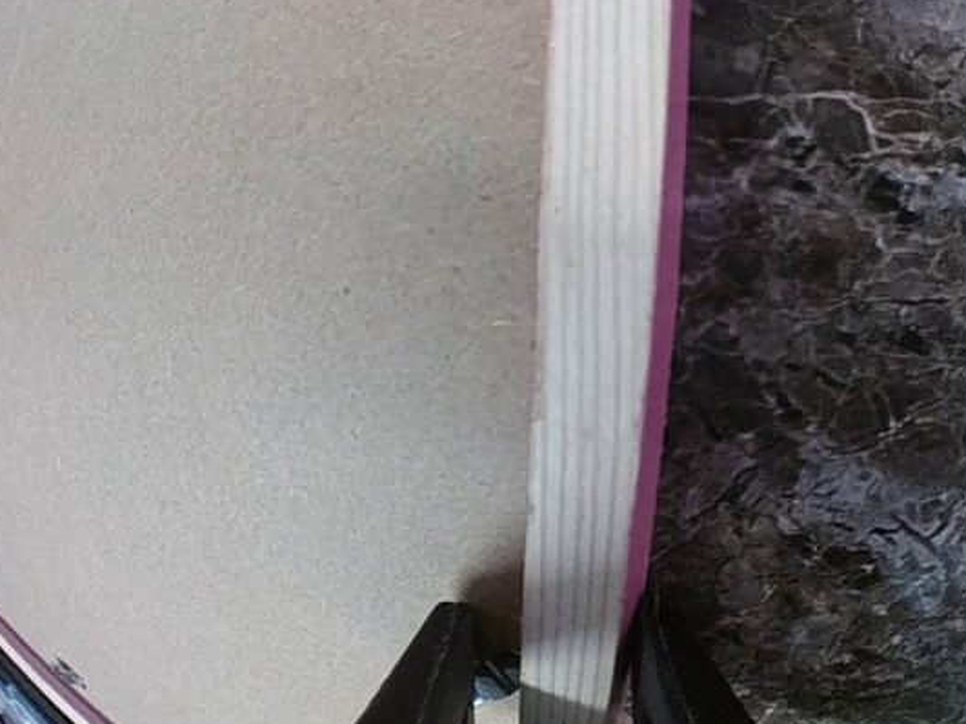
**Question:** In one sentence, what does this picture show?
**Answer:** It shows a close-up of black gripper fingers around the lower end of a whitish, grooved strip with a magenta edge, with a plain beige-grey surface on one side and a dark marbled one on the other.

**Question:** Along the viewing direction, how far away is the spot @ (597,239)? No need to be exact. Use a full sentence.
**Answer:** The estimated depth of the spot @ (597,239) from the camera is 7 centimetres.

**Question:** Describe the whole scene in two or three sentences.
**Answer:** A pale ribbed strip with a magenta edge runs from the top to the bottom of the view, between a plain beige-grey surface on the left and a dark, marbled surface with pale veins on the right. Two black gripper fingers reach in from the bottom, on either side of the strip.

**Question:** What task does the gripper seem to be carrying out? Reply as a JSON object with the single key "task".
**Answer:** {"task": "gripping or lining up with a pale ribbed strip that has a magenta edge"}

